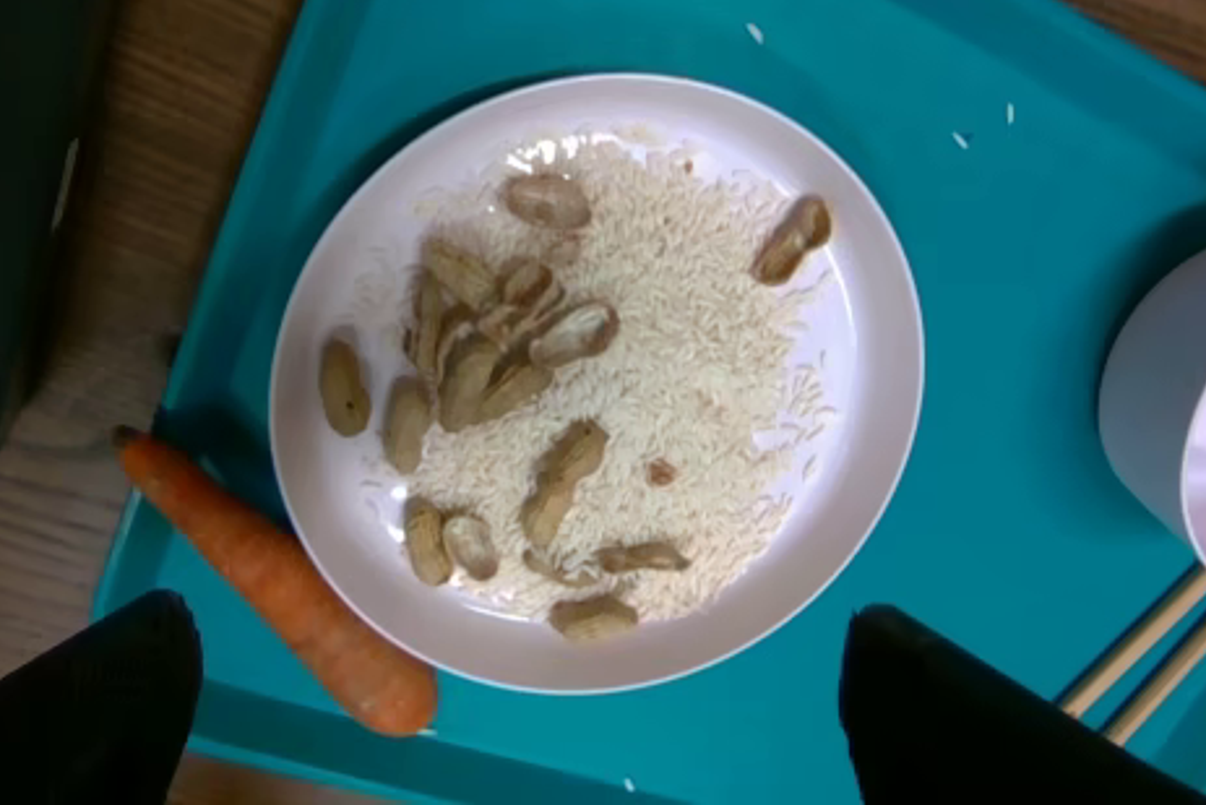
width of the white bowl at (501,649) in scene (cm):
18
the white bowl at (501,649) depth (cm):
26
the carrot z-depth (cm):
25
